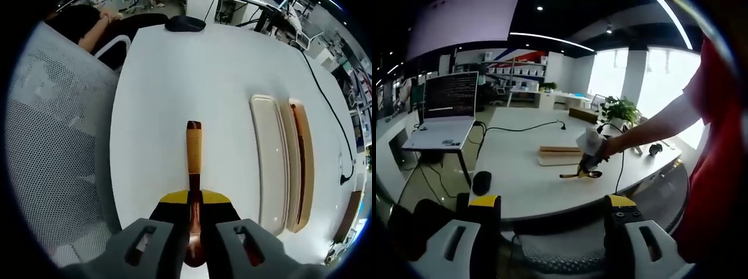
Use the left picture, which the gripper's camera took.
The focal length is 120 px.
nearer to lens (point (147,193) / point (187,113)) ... Point (147,193)
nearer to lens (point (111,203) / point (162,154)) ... Point (162,154)
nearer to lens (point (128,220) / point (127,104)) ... Point (128,220)
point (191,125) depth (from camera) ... 5.4 inches
